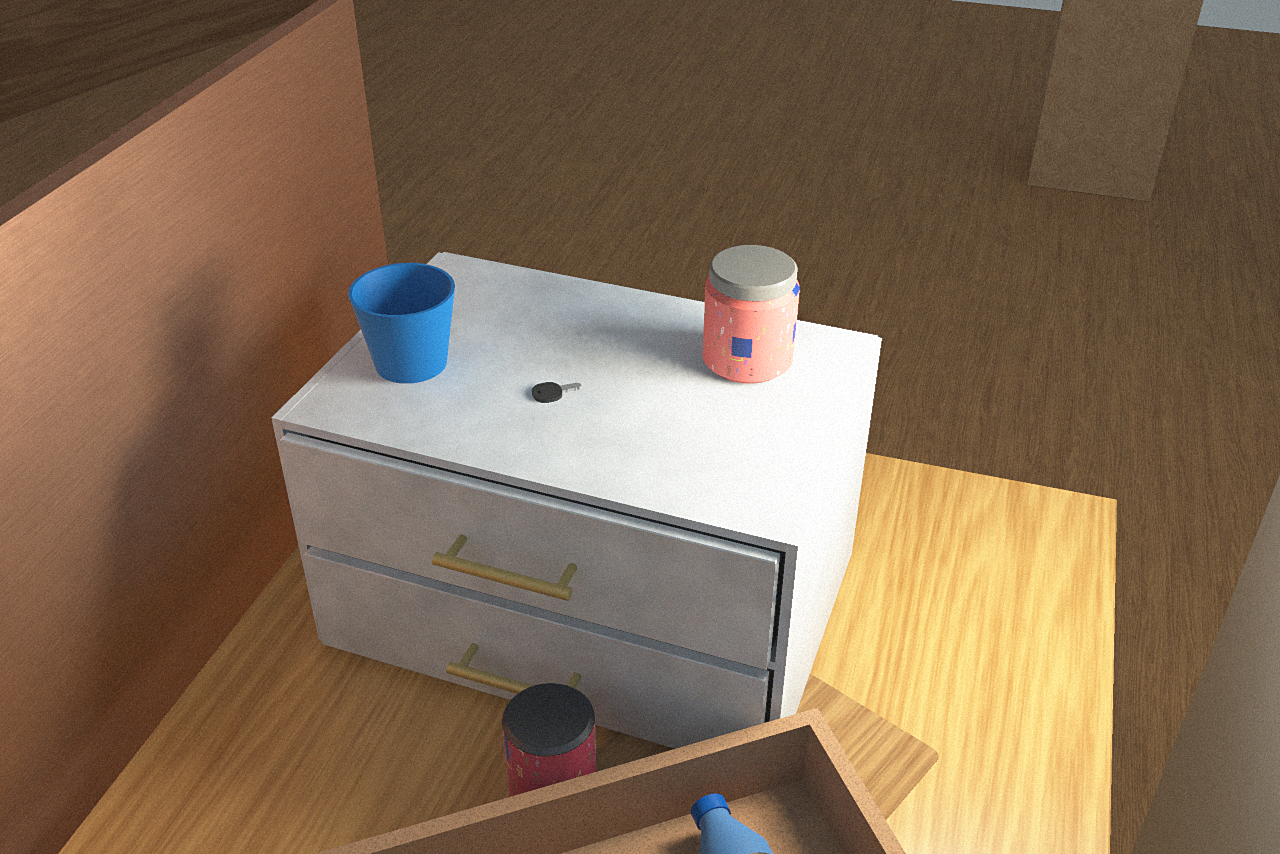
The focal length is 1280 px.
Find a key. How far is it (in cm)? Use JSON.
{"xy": [552, 391], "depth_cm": 109.6}
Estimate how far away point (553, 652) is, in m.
1.097
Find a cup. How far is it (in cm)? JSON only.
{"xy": [406, 336], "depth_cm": 107.1}
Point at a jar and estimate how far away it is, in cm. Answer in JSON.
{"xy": [750, 314], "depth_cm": 106.3}
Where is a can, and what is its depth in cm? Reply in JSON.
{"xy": [548, 737], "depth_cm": 99.9}
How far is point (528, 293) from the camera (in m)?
1.232
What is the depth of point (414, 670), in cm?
118.4
